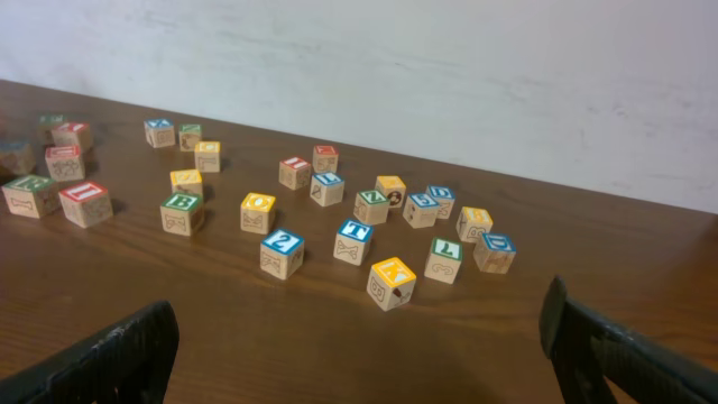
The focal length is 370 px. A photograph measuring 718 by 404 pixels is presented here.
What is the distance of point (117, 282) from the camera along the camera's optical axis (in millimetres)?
303

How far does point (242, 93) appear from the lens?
1.964 ft

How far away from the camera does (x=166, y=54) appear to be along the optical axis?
582mm

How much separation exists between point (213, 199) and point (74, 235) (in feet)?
0.441

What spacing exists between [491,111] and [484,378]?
0.408 metres

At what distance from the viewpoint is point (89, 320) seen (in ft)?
0.882

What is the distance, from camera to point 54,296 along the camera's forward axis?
0.928 feet

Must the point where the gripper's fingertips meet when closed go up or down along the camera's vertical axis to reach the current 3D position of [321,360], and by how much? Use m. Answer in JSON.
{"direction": "down", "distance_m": 0.084}

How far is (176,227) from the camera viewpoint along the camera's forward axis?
357 mm

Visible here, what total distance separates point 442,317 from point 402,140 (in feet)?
1.134

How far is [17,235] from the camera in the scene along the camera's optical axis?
335mm

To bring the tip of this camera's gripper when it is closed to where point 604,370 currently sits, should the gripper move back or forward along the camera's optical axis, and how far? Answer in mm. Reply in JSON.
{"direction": "back", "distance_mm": 20}

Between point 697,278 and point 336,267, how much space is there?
42.9cm

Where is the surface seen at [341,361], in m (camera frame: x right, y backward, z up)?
(-0.010, -0.270, -0.120)

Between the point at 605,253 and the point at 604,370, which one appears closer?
the point at 604,370

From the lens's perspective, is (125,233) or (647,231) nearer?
(125,233)

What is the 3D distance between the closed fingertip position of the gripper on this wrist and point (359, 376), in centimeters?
19.2

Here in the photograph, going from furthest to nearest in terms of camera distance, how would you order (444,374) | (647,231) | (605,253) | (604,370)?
(647,231), (605,253), (444,374), (604,370)

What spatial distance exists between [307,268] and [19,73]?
67.7 cm

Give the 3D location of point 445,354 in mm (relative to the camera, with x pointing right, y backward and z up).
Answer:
(72, -289, -122)

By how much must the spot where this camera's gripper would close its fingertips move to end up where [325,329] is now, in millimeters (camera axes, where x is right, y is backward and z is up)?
(-24, -197, -69)

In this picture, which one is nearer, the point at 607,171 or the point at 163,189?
the point at 163,189

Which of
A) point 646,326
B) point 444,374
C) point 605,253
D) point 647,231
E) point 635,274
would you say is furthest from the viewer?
point 647,231

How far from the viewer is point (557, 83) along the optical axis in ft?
1.726

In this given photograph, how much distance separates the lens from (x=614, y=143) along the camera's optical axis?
557 mm

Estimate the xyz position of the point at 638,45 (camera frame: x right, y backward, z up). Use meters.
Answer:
(0.384, -0.489, 0.210)

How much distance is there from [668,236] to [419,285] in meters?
0.407
